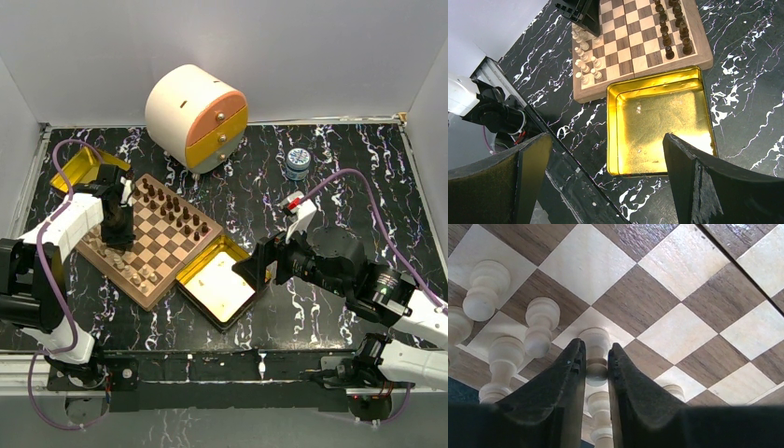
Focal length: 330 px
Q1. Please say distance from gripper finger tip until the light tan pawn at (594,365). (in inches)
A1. 0.3in.

